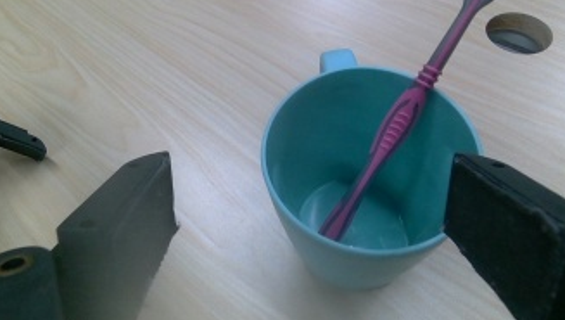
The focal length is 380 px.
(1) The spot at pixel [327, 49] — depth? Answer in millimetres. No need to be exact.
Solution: 320 millimeters
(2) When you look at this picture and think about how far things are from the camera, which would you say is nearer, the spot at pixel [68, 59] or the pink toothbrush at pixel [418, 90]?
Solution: the pink toothbrush at pixel [418, 90]
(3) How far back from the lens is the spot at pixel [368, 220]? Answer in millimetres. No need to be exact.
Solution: 235 millimeters
